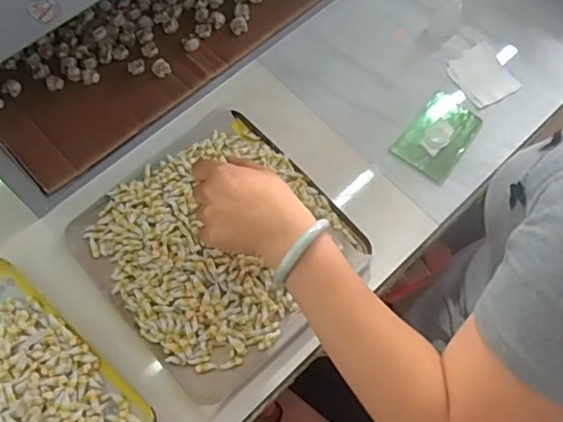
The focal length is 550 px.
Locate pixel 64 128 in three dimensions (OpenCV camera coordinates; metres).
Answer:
(-0.240, -0.091, 0.608)

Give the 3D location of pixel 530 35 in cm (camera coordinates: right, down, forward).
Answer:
(31.3, -22.1, 70.4)

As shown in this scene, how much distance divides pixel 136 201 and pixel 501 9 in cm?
52.0

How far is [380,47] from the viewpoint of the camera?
27.02 inches

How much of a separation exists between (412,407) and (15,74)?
0.543 meters

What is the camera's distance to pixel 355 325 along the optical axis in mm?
434

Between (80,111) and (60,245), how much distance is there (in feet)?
0.507

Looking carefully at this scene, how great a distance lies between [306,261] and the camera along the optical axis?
443 mm

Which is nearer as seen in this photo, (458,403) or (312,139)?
(458,403)

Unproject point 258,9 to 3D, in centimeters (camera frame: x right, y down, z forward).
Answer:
(-2.9, -24.7, 68.0)

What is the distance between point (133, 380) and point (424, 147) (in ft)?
1.299

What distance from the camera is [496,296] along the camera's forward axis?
399mm

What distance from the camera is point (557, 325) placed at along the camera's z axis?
36.0cm

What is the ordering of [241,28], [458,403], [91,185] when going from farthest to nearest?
1. [241,28]
2. [91,185]
3. [458,403]

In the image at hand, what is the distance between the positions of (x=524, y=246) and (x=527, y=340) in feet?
0.216

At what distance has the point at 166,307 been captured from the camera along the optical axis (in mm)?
536

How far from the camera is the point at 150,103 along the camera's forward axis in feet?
2.045

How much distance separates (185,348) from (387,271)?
22.2 cm

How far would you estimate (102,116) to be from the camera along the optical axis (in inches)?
24.22

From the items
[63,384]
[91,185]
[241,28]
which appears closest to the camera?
[63,384]

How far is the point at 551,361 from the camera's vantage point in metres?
0.366

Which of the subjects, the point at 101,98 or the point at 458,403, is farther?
the point at 101,98

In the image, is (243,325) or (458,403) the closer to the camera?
(458,403)
